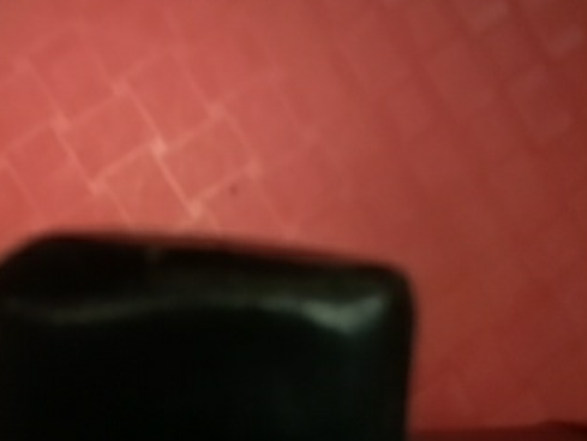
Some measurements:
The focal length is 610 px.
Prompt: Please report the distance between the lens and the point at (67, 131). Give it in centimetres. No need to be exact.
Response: about 8 cm

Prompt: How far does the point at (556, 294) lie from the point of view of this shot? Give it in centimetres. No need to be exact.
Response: about 9 cm

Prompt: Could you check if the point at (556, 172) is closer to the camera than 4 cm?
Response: no

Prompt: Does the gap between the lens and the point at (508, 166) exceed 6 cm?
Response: yes

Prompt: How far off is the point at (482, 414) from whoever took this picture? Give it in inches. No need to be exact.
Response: about 3 in

